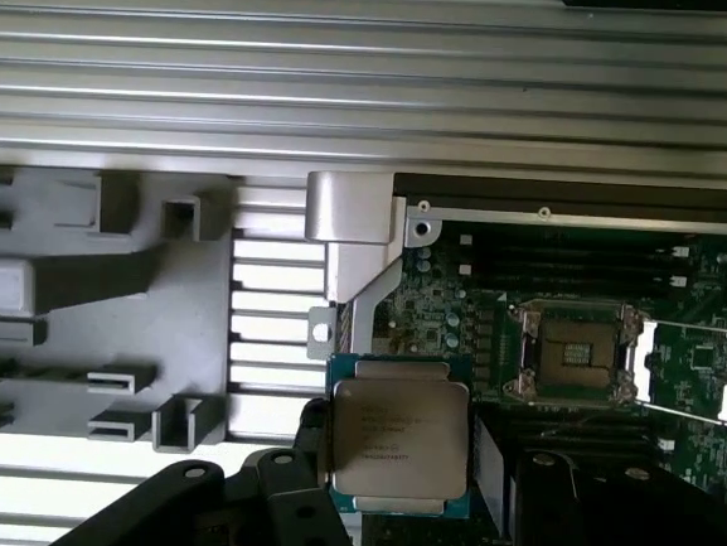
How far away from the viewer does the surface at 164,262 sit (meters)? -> approximately 0.370 m
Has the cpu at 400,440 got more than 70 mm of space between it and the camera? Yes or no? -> yes
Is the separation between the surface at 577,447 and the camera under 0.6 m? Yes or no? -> yes
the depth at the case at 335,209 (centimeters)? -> approximately 20.6 cm
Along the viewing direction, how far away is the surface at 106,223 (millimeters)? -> approximately 339 mm
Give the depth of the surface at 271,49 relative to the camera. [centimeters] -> approximately 36.9 cm
